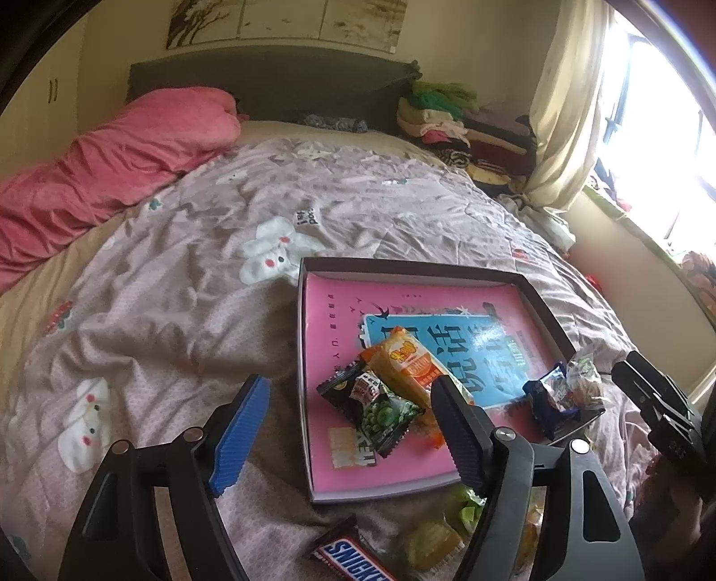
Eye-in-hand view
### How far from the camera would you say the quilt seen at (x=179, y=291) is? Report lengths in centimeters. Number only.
24.1

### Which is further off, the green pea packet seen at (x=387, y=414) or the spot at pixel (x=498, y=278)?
spot at pixel (x=498, y=278)

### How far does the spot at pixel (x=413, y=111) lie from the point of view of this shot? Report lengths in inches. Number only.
56.7

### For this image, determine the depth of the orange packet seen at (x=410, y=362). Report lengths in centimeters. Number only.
21.2

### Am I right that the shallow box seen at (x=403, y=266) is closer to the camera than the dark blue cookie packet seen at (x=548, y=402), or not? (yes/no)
no

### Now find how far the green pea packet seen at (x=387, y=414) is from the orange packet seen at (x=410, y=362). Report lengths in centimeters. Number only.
5.2

